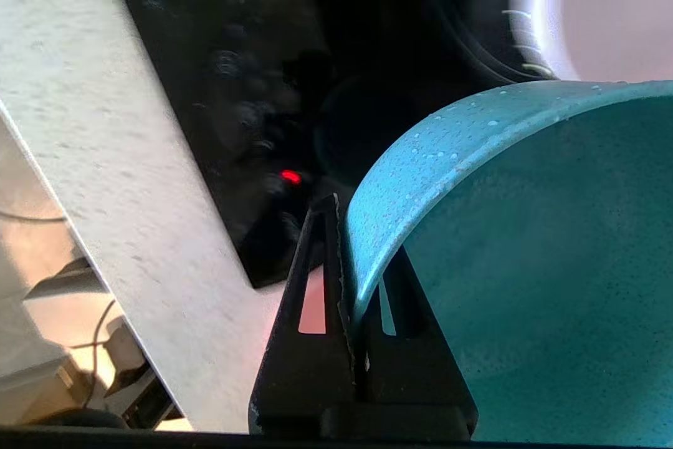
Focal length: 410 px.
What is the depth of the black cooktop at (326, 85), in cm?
26.0
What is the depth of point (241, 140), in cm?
27.3
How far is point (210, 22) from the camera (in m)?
0.248
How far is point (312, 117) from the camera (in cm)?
26.7
